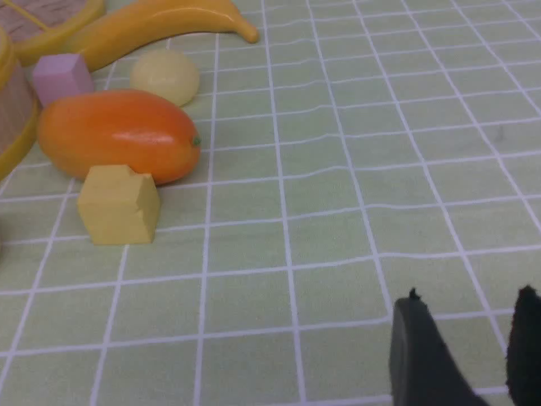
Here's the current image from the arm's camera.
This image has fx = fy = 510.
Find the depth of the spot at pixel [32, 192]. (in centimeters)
35.3
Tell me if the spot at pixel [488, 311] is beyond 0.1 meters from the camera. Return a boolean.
true
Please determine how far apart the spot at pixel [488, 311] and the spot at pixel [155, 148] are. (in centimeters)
20.8
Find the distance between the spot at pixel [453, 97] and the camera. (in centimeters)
40.0
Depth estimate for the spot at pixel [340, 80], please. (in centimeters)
43.3
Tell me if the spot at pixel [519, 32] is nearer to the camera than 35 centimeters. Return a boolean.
false
